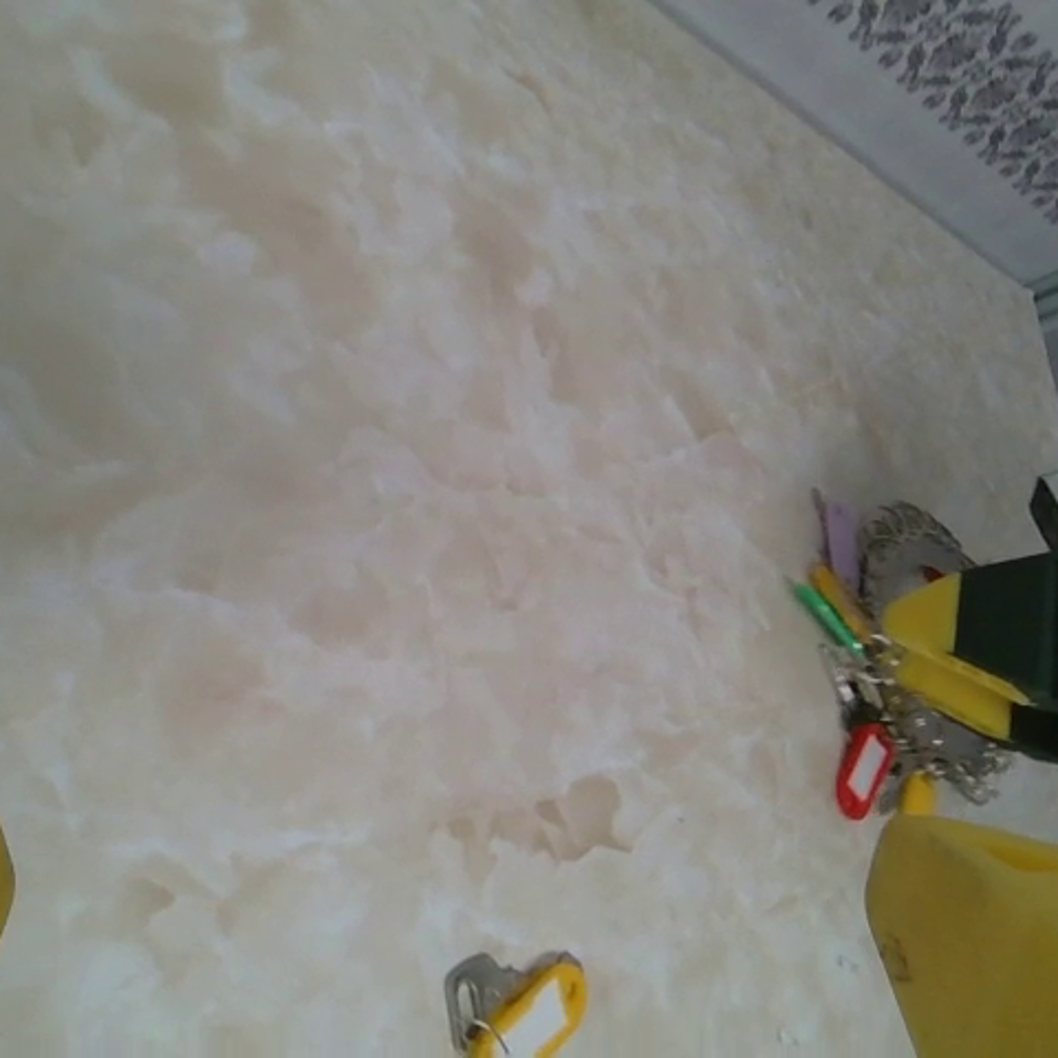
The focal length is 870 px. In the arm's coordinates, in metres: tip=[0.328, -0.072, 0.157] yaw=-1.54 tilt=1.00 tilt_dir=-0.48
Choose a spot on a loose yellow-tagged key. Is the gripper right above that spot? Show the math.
Loose yellow-tagged key: pixel (514, 1012)
Going straight down, the gripper lands at: (68, 861)
Offset right in the picture ≈ 0.132 m
Offset up in the picture ≈ -0.041 m
Picture right, in the arm's axes = (cos(yaw), sin(yaw)) = (cos(-1.54), sin(-1.54)) = (0.031, -1.000)
Picture up, in the arm's axes = (-sin(yaw), cos(yaw)) = (1.000, 0.031)
Move = offset right * picture right + offset up * picture up = 0.132 * (0.031, -1.000) + (-0.041) * (1.000, 0.031) = (-0.037, -0.133) m
New position = tip + move = (0.328, -0.072) + (-0.037, -0.133) = (0.291, -0.205) m
Distance to move = sqrt((-0.037)^2 + (-0.133)^2) = 0.138 m
Lined up (within 0.02 m)? 0.138 >= 0.02, so no
